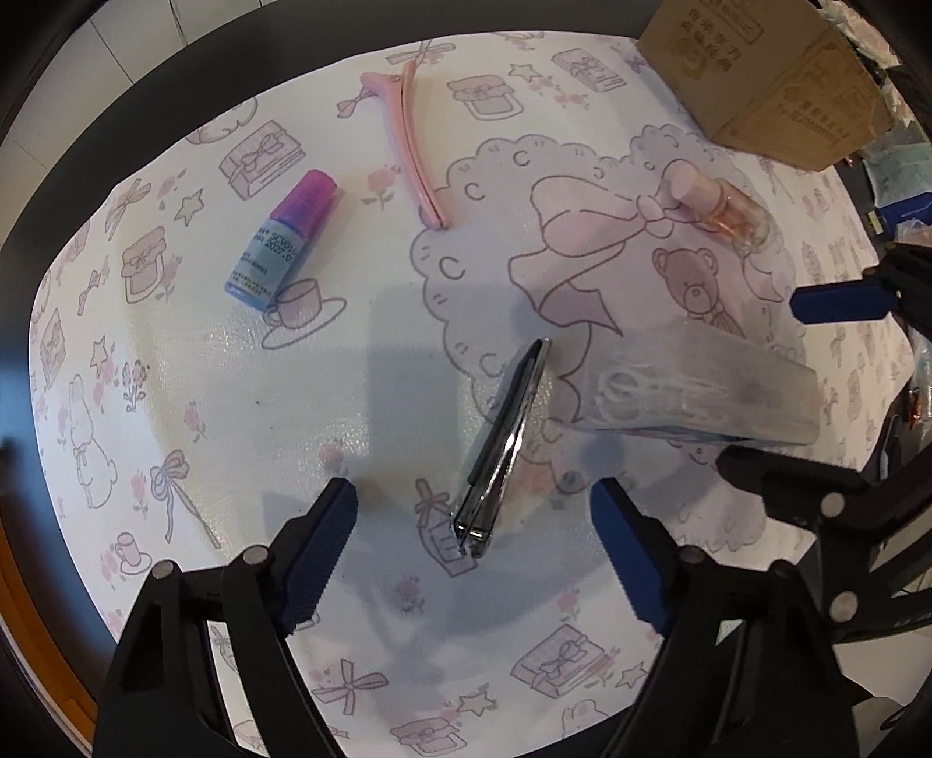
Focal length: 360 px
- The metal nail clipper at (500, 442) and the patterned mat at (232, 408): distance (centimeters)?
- about 9.5 cm
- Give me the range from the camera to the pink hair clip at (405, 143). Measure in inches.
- about 4.7 in
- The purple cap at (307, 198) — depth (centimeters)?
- about 10.0 cm
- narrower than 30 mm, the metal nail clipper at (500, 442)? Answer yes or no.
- yes
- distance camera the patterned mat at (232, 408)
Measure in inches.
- about 4.2 in
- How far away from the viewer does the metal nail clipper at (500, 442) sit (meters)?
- about 0.113 m
